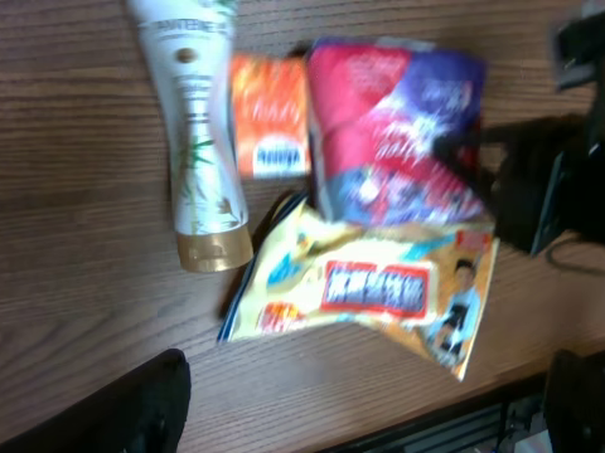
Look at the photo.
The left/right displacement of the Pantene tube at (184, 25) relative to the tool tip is 9.6 centimetres to the left.
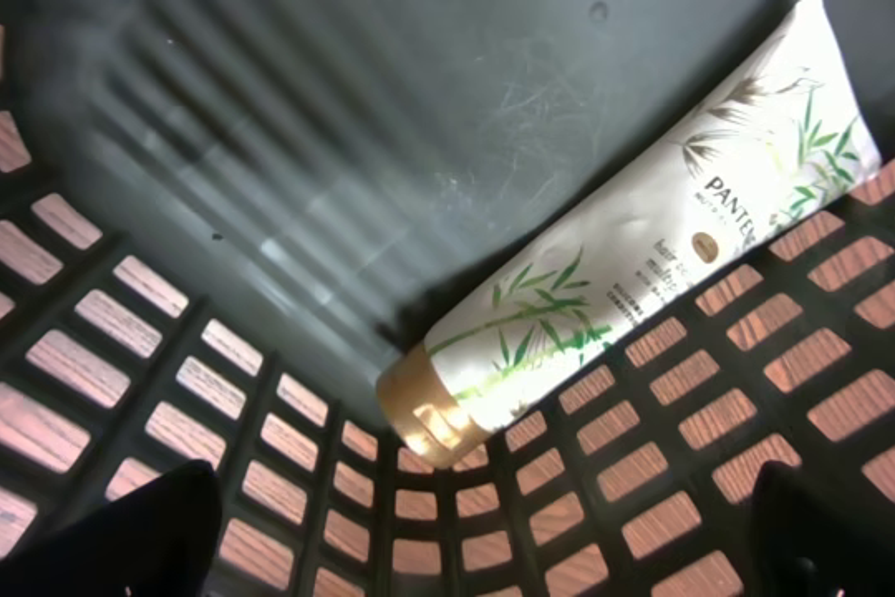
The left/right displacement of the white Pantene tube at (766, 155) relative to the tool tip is 10.1 centimetres to the right.
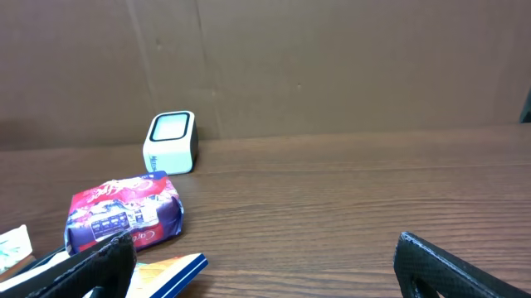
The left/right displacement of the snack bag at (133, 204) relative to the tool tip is 15.8 centimetres to the left.
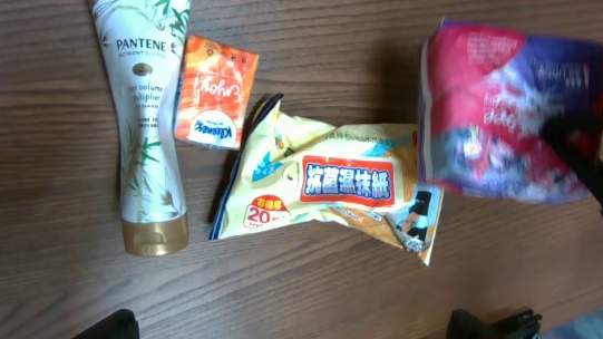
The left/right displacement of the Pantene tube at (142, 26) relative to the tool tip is 9.1 centimetres to the left.
